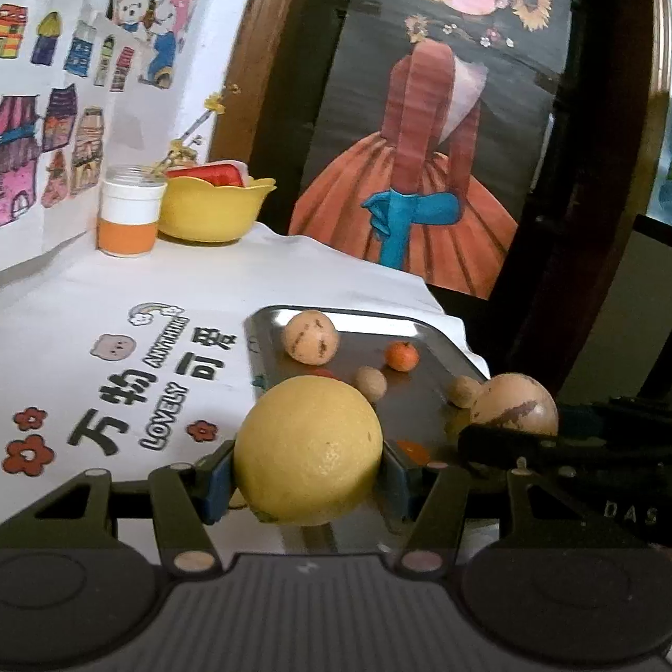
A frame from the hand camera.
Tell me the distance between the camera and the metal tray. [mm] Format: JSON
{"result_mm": 294}
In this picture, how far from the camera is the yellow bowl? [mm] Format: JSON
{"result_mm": 478}
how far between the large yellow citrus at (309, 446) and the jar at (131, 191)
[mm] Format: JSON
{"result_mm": 403}
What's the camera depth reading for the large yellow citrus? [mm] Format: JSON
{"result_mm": 118}
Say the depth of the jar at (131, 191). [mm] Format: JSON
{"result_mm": 389}
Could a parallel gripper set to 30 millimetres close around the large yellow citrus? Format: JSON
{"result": false}
